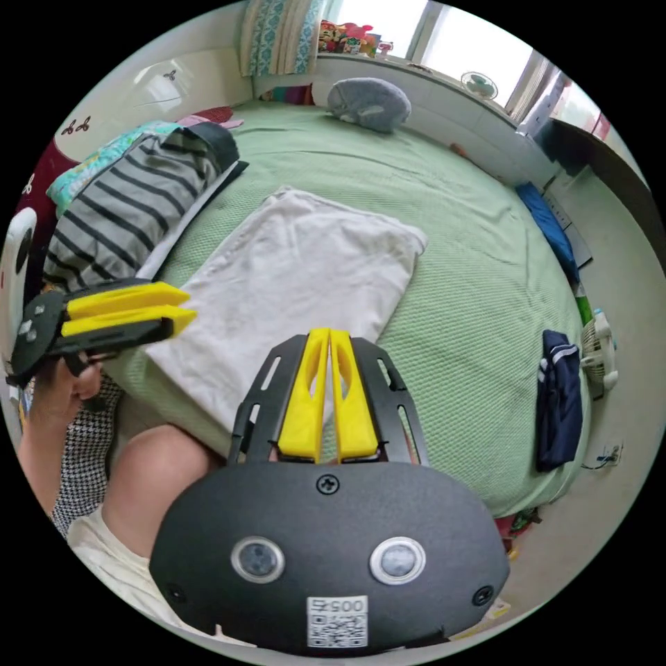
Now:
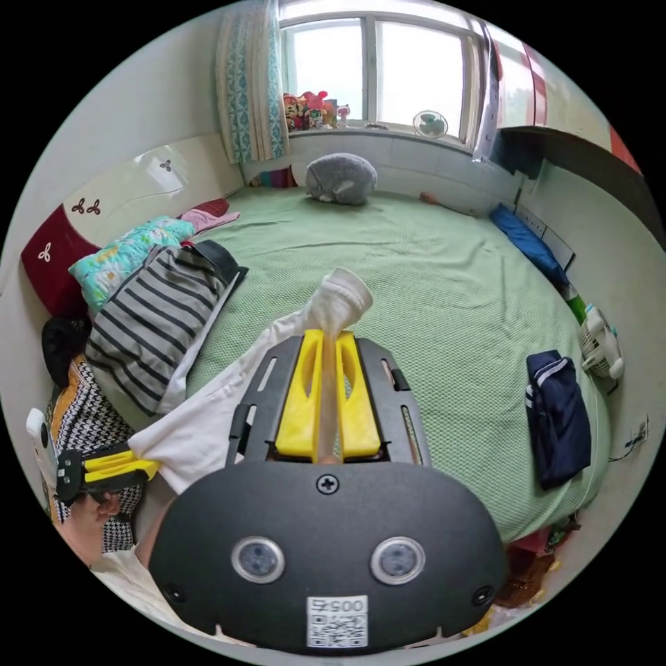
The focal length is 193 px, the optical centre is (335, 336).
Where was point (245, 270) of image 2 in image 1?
[245, 164]
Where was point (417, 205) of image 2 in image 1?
[446, 152]
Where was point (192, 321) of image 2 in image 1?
[167, 208]
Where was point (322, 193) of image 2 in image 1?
[344, 113]
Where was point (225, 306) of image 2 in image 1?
[212, 199]
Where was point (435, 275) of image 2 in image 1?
[466, 217]
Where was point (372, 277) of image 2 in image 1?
[398, 196]
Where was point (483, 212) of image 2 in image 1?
[511, 183]
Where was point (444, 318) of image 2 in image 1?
[476, 260]
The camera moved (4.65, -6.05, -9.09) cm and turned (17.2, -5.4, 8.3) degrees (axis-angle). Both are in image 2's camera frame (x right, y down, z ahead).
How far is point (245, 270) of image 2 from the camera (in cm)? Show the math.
Same point in image 1: (245, 164)
Lens distortion: too large to triangulate
Depth ≈ 55.7 cm
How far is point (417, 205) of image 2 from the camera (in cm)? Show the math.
Same point in image 1: (446, 152)
Lens distortion: too large to triangulate
Depth ≈ 106.1 cm
